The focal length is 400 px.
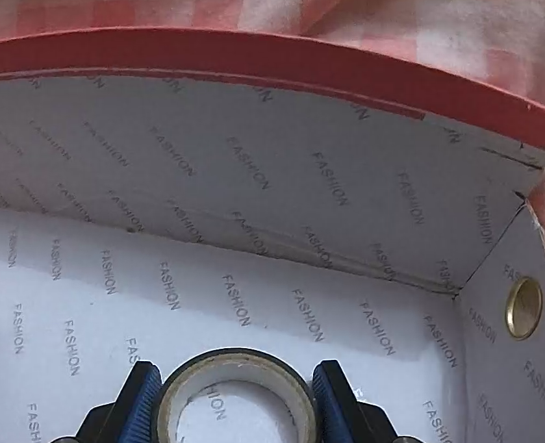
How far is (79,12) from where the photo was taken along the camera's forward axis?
0.369 ft

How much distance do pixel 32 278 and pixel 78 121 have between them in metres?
0.07

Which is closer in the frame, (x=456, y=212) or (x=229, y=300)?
(x=456, y=212)

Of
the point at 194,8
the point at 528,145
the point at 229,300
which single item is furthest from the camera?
the point at 229,300

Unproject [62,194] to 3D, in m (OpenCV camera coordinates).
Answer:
(-0.086, -0.013, 0.149)

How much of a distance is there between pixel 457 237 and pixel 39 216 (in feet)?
0.56

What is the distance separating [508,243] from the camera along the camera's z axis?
0.11 m

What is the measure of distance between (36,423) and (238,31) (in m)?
0.13

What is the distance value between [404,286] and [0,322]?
0.16 metres

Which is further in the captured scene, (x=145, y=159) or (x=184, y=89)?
(x=145, y=159)

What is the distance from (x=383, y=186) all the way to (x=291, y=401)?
0.07m

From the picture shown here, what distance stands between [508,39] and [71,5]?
0.14 m

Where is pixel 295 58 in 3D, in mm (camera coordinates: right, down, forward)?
(6, -39, 90)

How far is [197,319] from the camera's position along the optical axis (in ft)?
0.43

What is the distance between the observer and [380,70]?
0.286 ft

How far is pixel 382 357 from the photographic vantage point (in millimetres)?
126

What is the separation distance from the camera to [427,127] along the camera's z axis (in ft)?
0.31

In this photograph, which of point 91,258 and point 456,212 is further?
point 91,258

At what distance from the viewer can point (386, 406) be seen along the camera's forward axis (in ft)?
0.37

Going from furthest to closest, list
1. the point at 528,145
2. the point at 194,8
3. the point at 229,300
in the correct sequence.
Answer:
the point at 229,300
the point at 194,8
the point at 528,145

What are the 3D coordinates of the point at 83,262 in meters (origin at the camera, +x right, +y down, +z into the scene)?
(-0.075, 0.015, 0.145)

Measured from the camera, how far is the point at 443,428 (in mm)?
109

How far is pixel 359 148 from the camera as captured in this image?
4.16 inches
